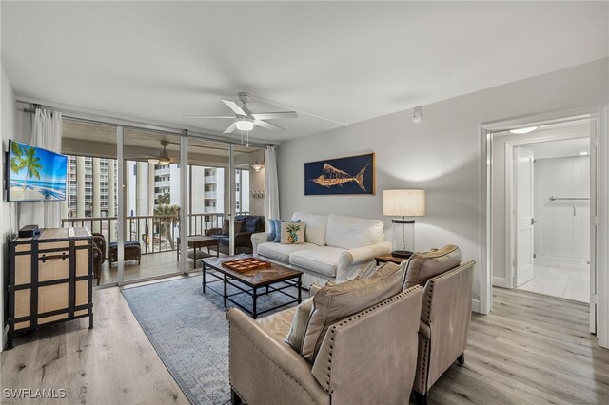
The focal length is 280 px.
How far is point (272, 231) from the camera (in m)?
4.727
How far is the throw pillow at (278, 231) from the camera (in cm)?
461.7
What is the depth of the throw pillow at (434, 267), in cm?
177.6
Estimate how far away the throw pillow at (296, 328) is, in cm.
137.0
